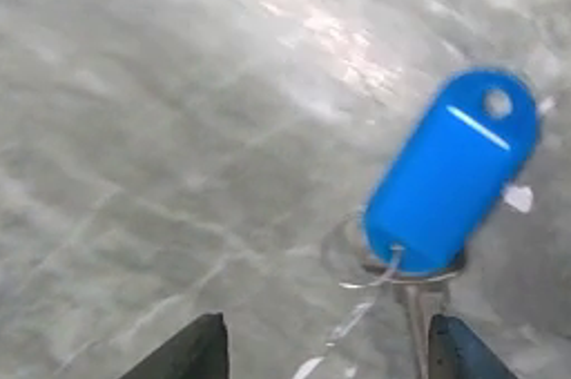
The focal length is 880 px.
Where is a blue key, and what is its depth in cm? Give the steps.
Position in the image: (476, 137)
Edge pixels: (406, 140), (496, 201)
Size in the image = √((496 − 406)² + (201 − 140)²) = 109 px
Real size ≈ 2.3 cm
Distance = focal length × real size / size in the image = 880 × 2.3 / 109 = 18.6 cm
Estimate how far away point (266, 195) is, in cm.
20.4
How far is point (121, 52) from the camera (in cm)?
20.5
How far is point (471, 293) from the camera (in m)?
0.20
